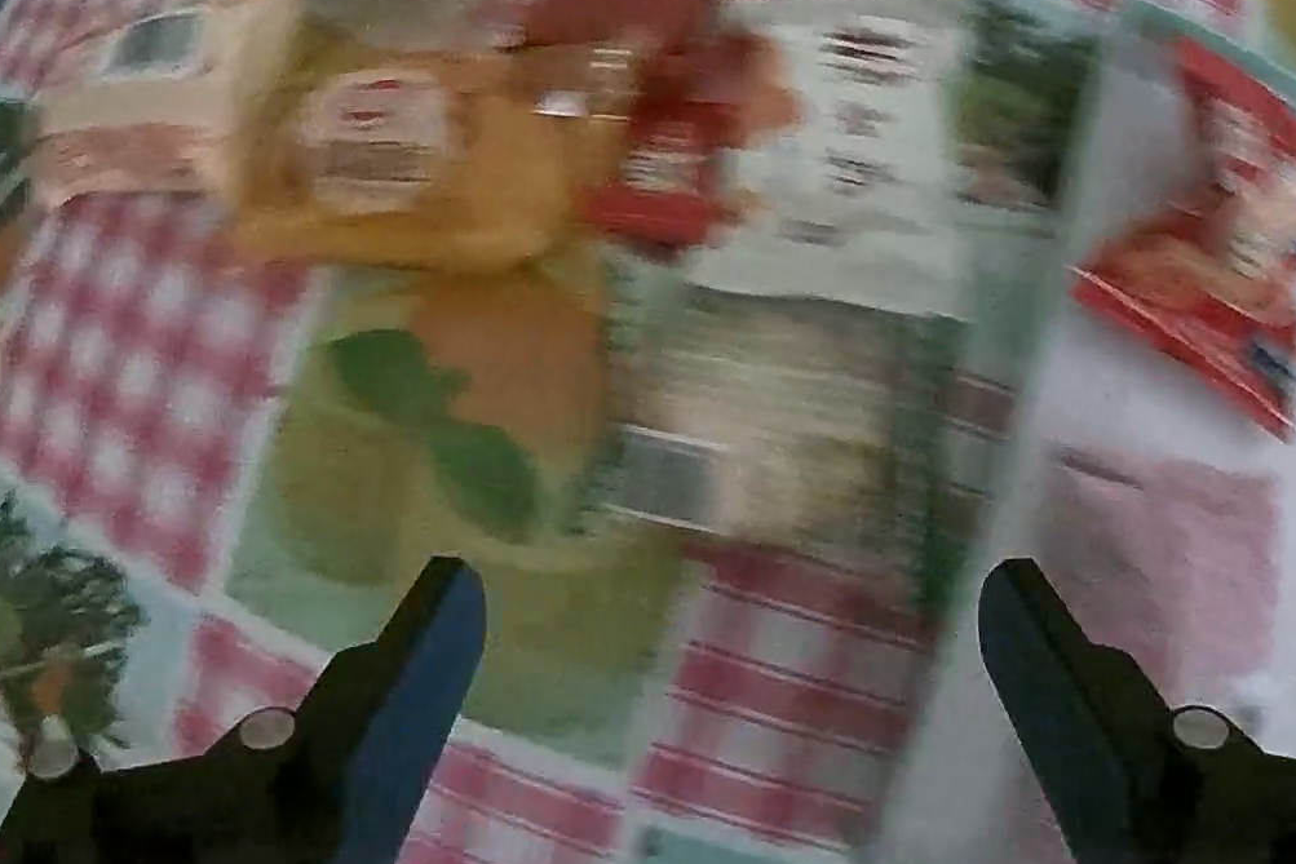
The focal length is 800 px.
**Question:** If the robot picked up the red packet at (1199, 282), which horizontal direction would it need to carry it to reach the barcode at (668, 474)?
(A) left
(B) right
**Answer:** (A) left

**Question:** Is the barcode at (668, 474) wider than 8.6 millimeters across?
(A) Yes
(B) No
**Answer:** (A) Yes

**Question:** Take the red packet at (1199, 282) as the reference point: in the frame, is the barcode at (668, 474) up or down from it?
(A) down
(B) up
**Answer:** (A) down

